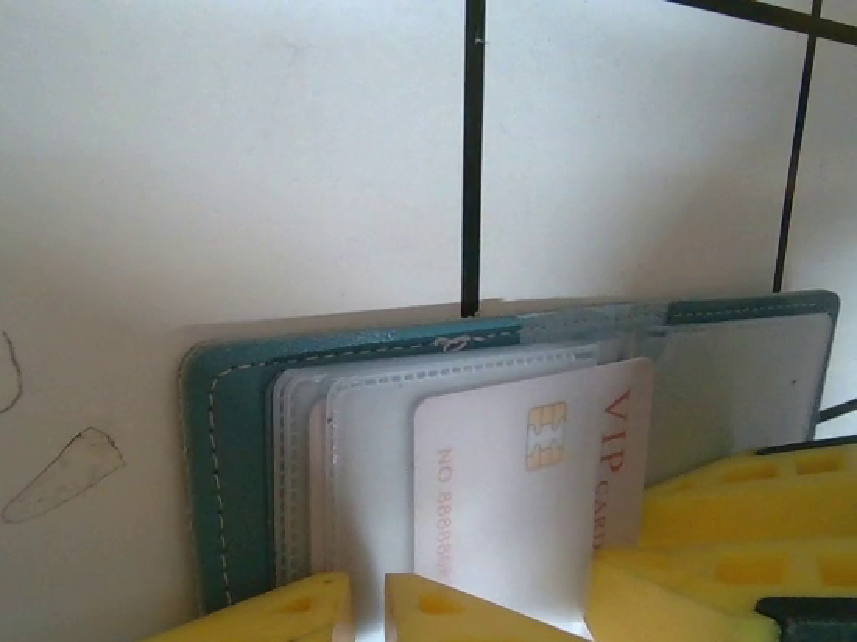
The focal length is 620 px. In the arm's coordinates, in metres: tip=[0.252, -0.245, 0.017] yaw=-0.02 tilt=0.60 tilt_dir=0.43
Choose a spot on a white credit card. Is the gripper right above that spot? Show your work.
White credit card: pixel (530, 468)
Spot straight below the gripper: (358, 596)
Error right in the picture ≈ 0.032 m
Error up in the picture ≈ 0.016 m
Picture right, in the arm's axes = (cos(yaw), sin(yaw)) = (cos(-0.02), sin(-0.02)) = (1.000, -0.020)
Picture up, in the arm's axes = (-sin(yaw), cos(yaw)) = (0.020, 1.000)
Move = error right × picture right + error up × picture up = 0.032 × (1.000, -0.020) + 0.016 × (0.020, 1.000) = (0.032, 0.015) m
Goal = tip + move = (0.252, -0.245) + (0.032, 0.015) = (0.284, -0.230) m
Length of the move = √(0.032² + 0.015²) = 0.035 m
Lined up (within 0.02 m)? 0.035 ≥ 0.02, so no
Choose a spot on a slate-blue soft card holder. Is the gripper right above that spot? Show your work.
Slate-blue soft card holder: pixel (225, 377)
Spot straight below the gripper: (358, 596)
Error right in the picture ≈ -0.019 m
Error up in the picture ≈ 0.037 m
Picture right, in the arm's axes = (cos(yaw), sin(yaw)) = (cos(-0.02), sin(-0.02)) = (1.000, -0.020)
Picture up, in the arm's axes = (-sin(yaw), cos(yaw)) = (0.020, 1.000)
Move = error right × picture right + error up × picture up = -0.019 × (1.000, -0.020) + 0.037 × (0.020, 1.000) = (-0.018, 0.037) m
Goal = tip + move = (0.252, -0.245) + (-0.018, 0.037) = (0.234, -0.208) m
Length of the move = √((-0.018)² + 0.037²) = 0.041 m
Lined up (within 0.02 m)? 0.041 ≥ 0.02, so no
